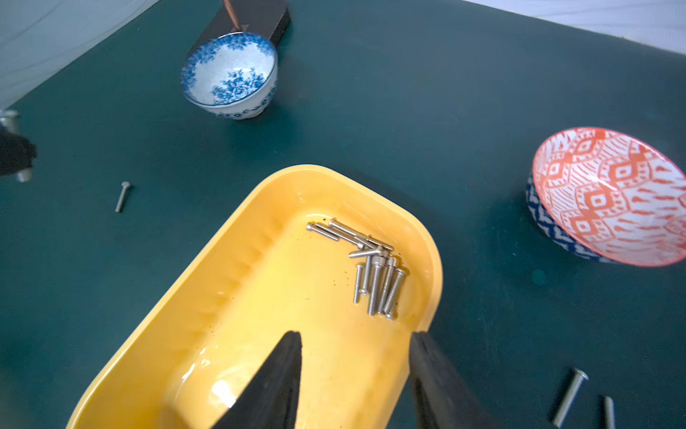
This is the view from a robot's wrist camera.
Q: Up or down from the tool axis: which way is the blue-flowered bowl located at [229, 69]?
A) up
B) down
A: A
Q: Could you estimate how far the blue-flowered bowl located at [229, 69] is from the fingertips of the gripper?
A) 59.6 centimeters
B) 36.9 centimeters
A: B
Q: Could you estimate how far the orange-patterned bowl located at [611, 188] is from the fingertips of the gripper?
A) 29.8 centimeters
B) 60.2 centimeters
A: A
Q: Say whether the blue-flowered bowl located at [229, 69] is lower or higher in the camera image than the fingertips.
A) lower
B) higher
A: B
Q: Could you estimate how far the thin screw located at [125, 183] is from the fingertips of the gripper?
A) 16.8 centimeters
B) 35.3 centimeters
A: B
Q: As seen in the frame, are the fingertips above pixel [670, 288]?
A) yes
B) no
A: B
